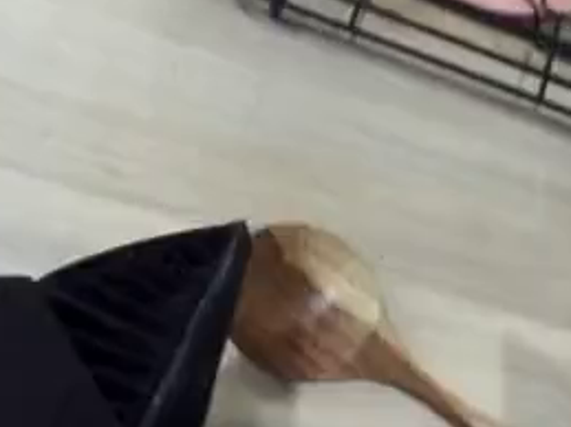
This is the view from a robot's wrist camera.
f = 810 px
The surface at (164,221) has a depth from the camera of 0.40 metres.
By my estimate, the surface at (289,357) is 0.38 metres from the camera.
The surface at (435,359) lies at a distance from the surface at (164,221) of about 0.15 metres.
The camera is separated from the surface at (435,359) by 0.39 metres.
